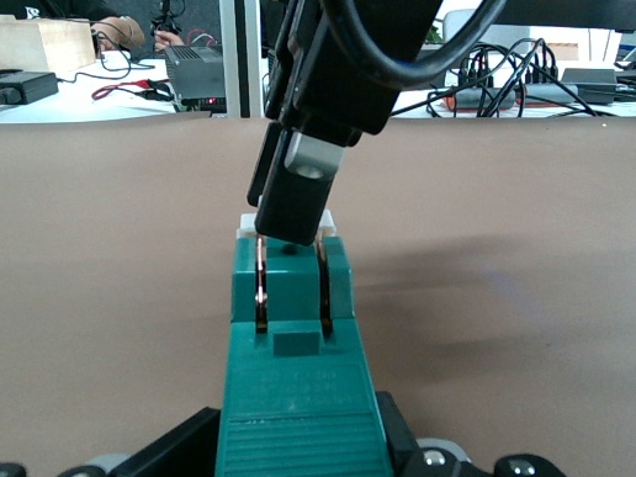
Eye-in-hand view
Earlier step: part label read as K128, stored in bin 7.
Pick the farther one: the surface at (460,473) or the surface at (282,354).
The surface at (282,354)
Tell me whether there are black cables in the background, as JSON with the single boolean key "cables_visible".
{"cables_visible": true}
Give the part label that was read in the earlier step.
K128
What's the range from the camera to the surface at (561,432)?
157 millimetres
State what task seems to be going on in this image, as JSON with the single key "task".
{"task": "a robot gripper or tool is holding or working on a teal-green part with two copper-coloured strips"}
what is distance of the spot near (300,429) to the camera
117 millimetres
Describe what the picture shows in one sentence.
A black mechanical tool reaches down to a teal-green part with copper-coloured strips above a plain brown surface, with cables and electronic equipment on a white table in the background.
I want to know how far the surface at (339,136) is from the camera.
137 millimetres
